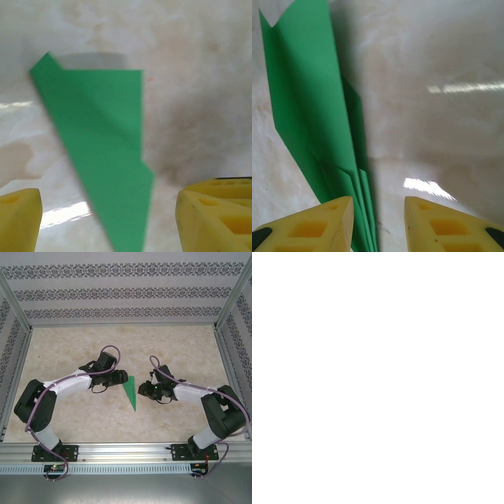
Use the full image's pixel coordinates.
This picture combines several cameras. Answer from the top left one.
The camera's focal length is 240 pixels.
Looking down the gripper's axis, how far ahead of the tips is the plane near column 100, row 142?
3.1 in

